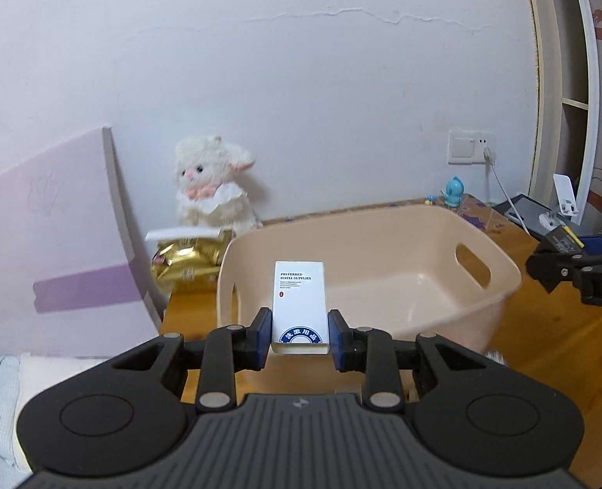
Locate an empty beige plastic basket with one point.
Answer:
[506, 272]

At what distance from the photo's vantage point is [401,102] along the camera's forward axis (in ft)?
1.850

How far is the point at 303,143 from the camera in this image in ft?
1.905

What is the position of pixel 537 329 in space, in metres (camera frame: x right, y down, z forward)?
(0.322, 0.115, 0.285)

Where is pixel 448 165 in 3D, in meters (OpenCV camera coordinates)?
(0.377, -0.202, 0.657)

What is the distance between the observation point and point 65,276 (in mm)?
506

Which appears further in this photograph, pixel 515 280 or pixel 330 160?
pixel 330 160

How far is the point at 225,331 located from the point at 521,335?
376 mm

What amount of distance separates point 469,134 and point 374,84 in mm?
296

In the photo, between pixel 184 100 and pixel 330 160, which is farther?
pixel 330 160

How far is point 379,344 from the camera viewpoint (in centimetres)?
9.0

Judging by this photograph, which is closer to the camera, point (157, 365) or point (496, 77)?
point (157, 365)

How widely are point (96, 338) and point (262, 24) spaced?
809 millimetres

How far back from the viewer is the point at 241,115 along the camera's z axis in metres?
0.530

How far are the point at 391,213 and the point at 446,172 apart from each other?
0.414m

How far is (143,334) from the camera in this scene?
0.592 meters

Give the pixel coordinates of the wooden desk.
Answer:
(560, 342)

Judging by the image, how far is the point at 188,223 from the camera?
0.491 meters

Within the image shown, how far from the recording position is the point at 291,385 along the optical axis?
20.6 cm
